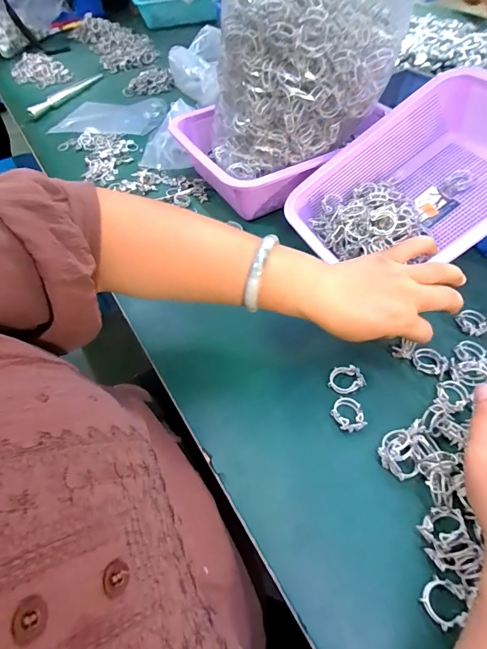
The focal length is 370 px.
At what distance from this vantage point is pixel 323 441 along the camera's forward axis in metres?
0.33

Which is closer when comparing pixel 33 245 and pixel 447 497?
pixel 33 245

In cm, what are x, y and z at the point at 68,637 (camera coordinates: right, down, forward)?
(-7.1, 12.7, 15.8)

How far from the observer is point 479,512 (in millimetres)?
218

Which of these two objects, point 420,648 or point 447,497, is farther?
point 447,497

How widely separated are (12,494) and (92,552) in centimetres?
4.5

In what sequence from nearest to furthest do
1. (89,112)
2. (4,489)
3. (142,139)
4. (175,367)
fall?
(4,489)
(175,367)
(142,139)
(89,112)

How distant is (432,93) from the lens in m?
0.42

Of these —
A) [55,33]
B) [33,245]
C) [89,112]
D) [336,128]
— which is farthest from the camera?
[55,33]

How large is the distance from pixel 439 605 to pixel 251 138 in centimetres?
47.5

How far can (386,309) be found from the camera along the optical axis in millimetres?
295

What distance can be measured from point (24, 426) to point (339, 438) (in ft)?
0.80

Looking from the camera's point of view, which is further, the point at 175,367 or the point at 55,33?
the point at 55,33

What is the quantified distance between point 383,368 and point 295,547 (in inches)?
7.06

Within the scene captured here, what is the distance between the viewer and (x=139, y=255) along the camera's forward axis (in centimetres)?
28.7

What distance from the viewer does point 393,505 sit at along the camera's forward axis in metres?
0.30

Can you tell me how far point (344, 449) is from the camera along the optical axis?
32.3 cm

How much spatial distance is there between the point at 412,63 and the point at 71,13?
35.39 inches

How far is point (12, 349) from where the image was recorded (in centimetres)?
21.0

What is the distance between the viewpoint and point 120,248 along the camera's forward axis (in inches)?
11.24

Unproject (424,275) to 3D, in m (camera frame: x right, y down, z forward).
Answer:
(0.148, -0.041, 0.300)

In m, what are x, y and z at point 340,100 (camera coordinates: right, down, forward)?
(0.108, -0.253, 0.399)

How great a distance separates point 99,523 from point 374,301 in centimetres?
23.6
